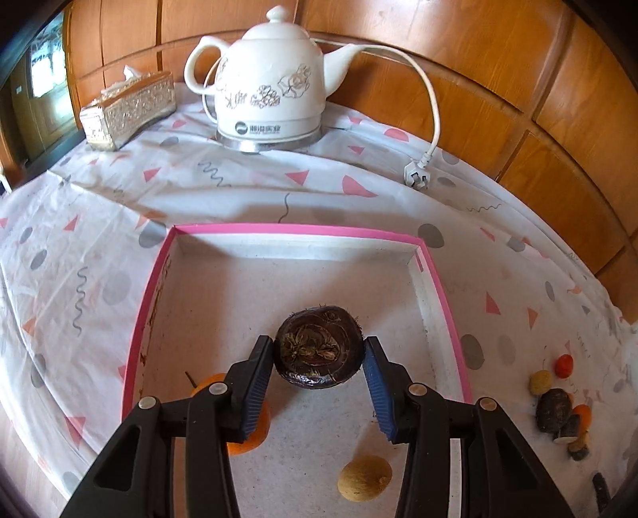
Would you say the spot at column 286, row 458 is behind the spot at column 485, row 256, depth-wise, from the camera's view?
no
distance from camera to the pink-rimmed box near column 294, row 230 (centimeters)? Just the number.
16.4
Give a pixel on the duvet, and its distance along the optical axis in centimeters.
no duvet visible
